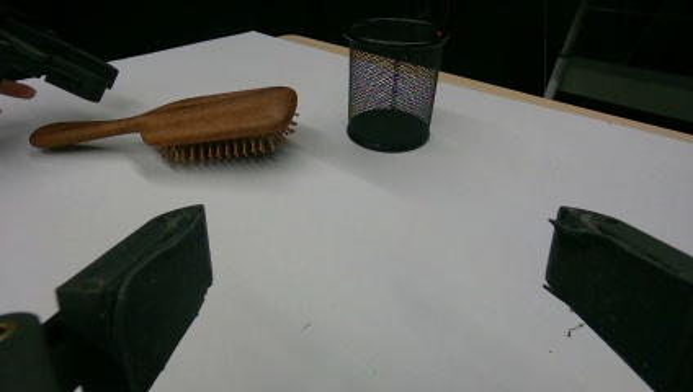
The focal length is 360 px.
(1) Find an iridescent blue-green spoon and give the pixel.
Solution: iridescent blue-green spoon not visible
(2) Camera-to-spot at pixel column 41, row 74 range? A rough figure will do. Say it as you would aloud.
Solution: twelve inches
